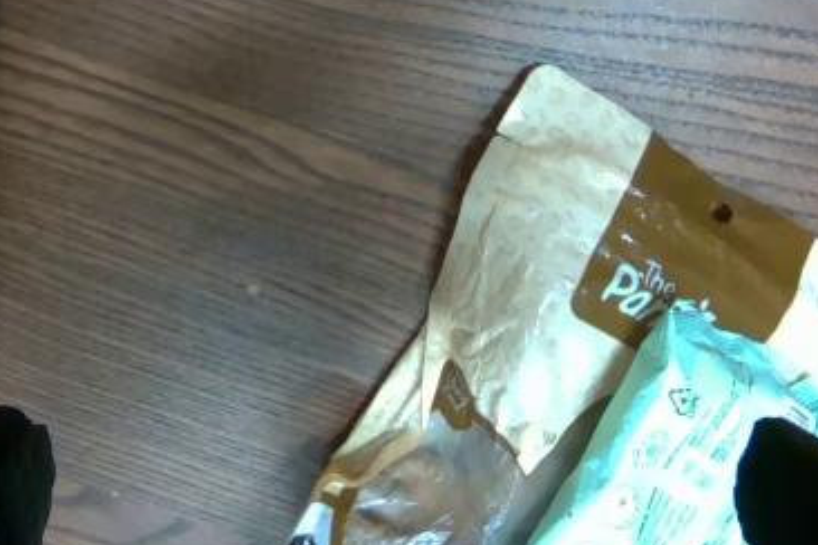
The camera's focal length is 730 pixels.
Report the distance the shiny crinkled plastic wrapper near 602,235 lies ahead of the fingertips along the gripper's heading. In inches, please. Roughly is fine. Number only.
5

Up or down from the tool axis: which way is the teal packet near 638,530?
down

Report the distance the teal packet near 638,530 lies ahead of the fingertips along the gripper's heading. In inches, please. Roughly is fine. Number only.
3

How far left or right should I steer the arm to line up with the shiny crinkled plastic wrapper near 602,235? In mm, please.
right by 66

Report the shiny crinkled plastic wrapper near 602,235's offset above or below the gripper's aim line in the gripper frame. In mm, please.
down by 36

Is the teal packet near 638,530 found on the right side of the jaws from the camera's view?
yes

